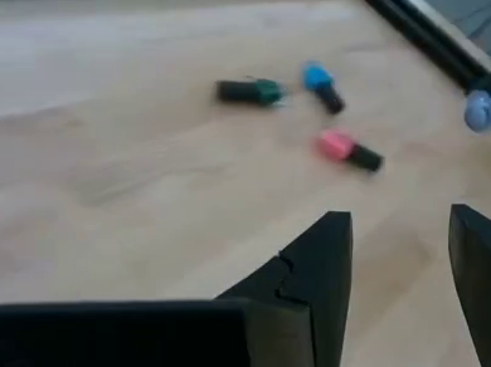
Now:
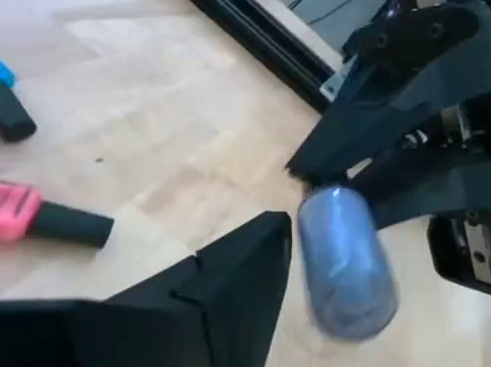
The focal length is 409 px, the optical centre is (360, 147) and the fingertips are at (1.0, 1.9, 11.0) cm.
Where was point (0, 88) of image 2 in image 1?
[329, 86]
